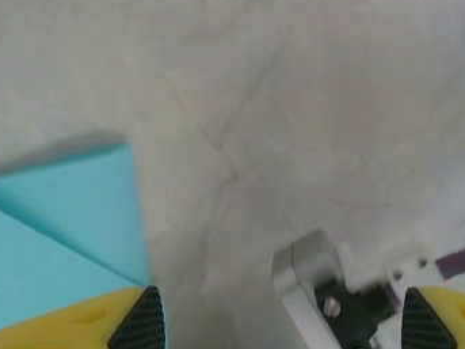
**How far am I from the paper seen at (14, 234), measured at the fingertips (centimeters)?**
10.6

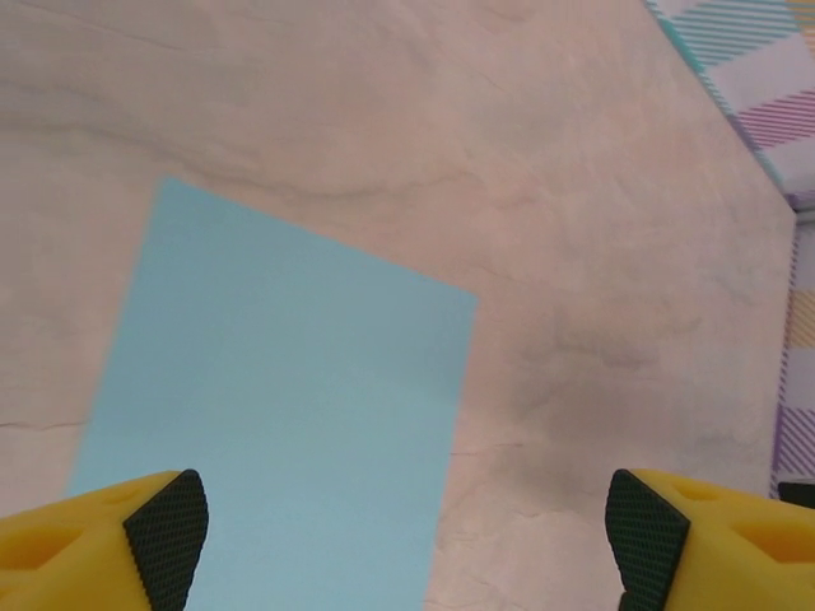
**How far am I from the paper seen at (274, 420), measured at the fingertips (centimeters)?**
16.5

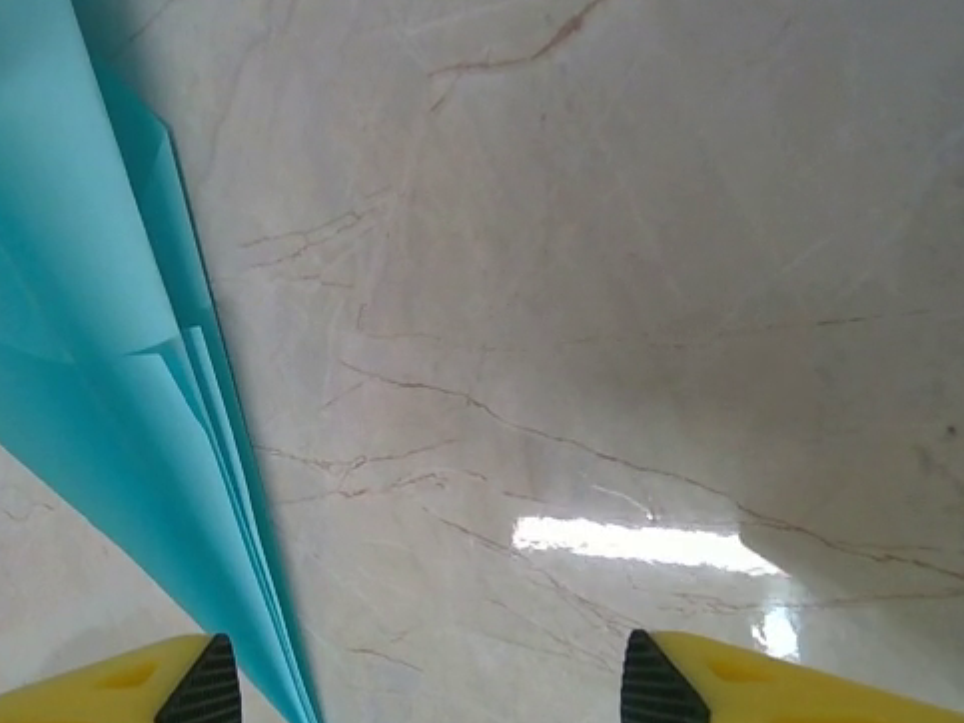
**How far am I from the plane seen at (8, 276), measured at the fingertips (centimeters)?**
13.5

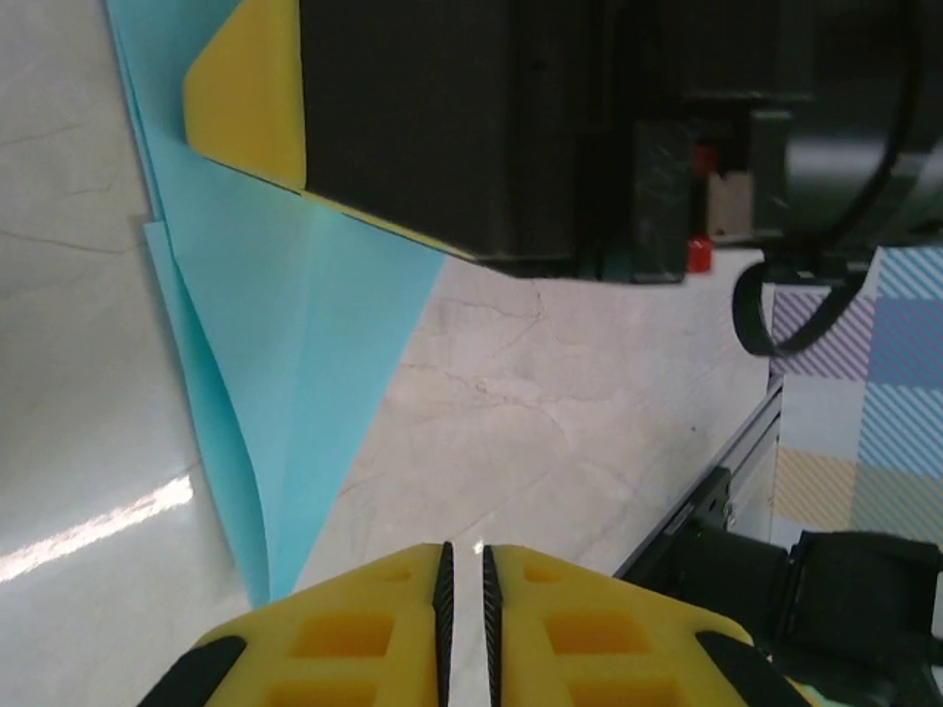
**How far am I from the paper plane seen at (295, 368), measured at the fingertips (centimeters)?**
7.7

